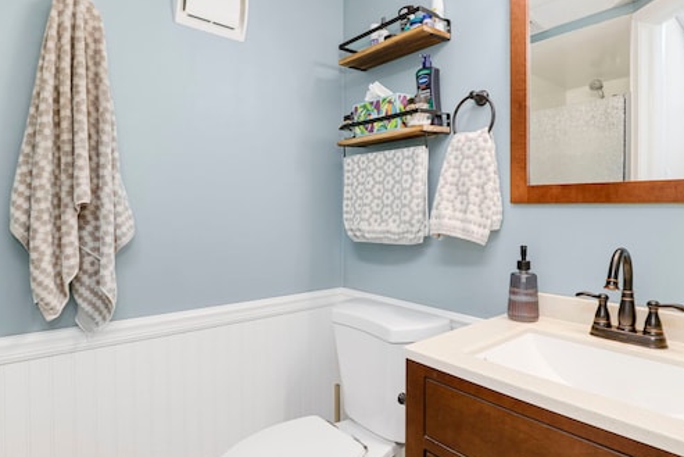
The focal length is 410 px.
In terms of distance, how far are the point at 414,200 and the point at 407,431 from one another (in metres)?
0.80

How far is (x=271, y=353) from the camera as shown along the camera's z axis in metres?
1.72

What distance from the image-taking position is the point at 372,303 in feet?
5.35

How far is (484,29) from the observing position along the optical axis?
135 centimetres

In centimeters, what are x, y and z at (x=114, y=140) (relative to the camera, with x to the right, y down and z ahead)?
(-69, -27, 128)

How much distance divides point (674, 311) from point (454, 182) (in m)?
0.70

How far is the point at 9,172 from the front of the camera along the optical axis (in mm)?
1213

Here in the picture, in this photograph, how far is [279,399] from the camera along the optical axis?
1750mm

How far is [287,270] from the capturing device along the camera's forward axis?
178 cm

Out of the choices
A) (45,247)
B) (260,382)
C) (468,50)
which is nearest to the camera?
(45,247)

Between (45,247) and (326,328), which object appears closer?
(45,247)

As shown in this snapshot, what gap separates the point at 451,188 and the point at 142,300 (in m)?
1.12

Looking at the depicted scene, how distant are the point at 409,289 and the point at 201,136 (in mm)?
989

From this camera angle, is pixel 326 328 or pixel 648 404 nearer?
pixel 648 404

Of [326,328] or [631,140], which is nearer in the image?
[631,140]

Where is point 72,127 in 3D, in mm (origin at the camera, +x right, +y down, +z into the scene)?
(-766, -291, 1201)

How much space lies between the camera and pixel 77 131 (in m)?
1.19

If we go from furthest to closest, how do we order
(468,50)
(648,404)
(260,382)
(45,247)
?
(260,382) → (468,50) → (45,247) → (648,404)

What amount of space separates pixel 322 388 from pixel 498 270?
1.00m

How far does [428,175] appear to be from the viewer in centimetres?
155

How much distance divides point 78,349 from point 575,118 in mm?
1639

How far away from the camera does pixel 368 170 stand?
5.58 feet

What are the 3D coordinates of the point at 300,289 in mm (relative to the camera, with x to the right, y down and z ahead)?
(-179, 266, 1818)
